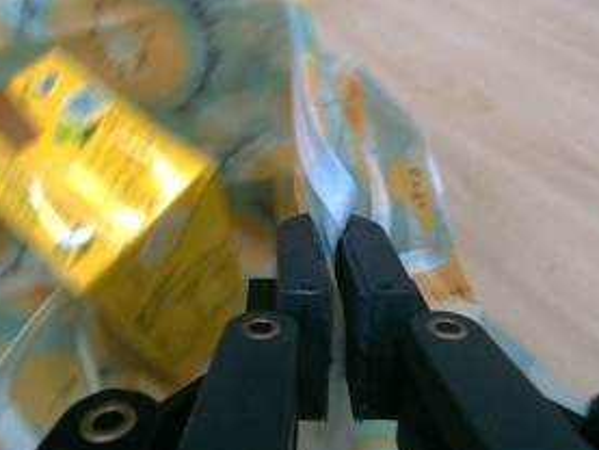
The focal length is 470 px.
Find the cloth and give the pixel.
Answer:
(318,180)

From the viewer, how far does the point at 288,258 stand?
89mm

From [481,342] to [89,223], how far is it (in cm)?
8.3

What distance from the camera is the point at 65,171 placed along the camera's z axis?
0.355 ft

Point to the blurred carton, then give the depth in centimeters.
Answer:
(96, 213), 10.4 centimeters

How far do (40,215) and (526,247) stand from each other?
20.0cm

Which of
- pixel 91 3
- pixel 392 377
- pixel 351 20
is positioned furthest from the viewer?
pixel 351 20

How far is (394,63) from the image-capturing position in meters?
0.277

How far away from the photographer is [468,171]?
24.0 centimetres

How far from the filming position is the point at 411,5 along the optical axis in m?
0.304

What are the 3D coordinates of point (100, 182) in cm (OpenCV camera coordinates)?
(-4.6, -1.0, 10.7)

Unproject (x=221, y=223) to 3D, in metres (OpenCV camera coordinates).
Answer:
(-0.020, 0.000, 0.120)

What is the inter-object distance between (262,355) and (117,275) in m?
0.054

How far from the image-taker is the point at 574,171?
0.792 feet

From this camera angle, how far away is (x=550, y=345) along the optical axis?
198 millimetres

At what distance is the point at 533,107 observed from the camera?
263mm

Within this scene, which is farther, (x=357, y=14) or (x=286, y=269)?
(x=357, y=14)

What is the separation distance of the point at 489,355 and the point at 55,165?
10.0cm
